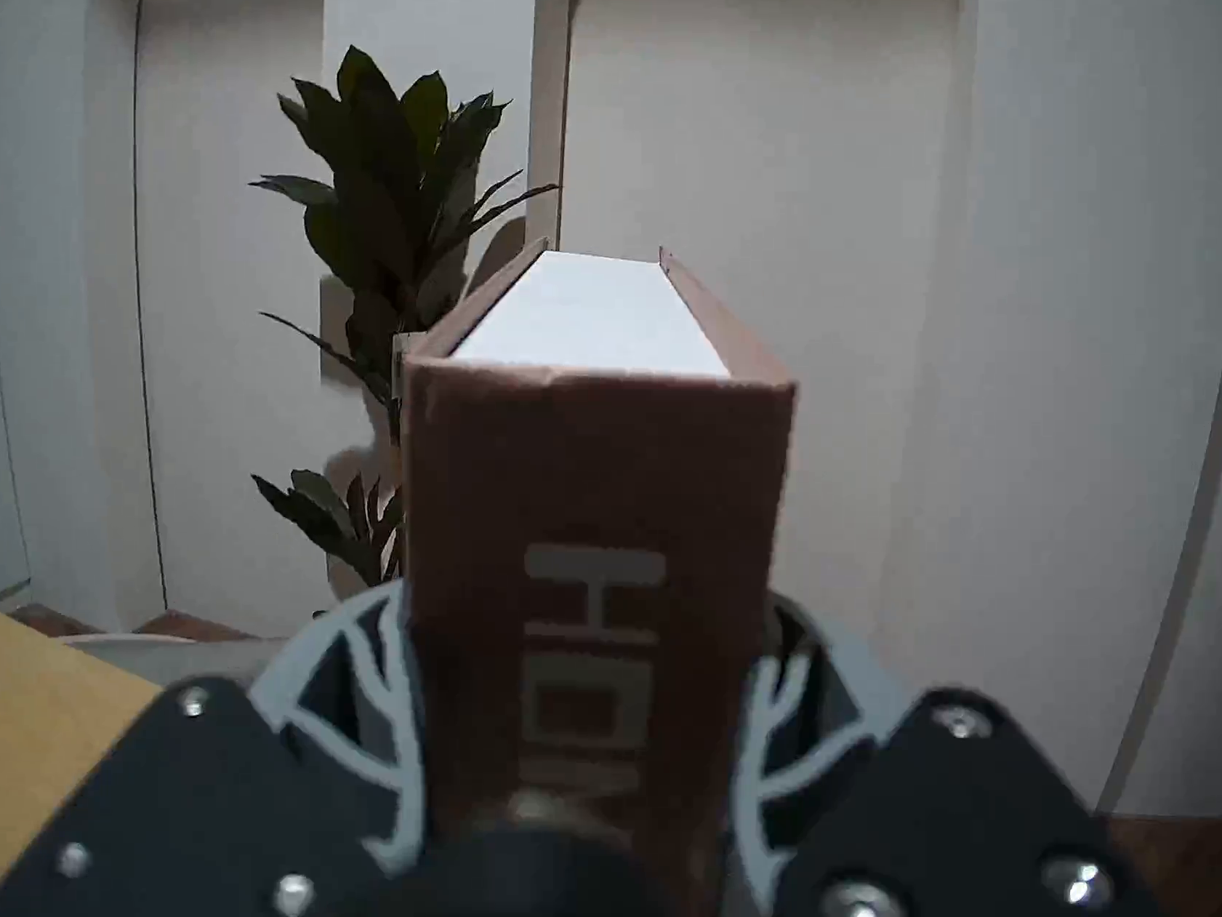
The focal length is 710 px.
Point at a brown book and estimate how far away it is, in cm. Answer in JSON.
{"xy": [597, 419], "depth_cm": 8.0}
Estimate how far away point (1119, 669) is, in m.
1.19
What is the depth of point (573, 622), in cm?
8.7
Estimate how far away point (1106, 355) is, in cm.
112.3
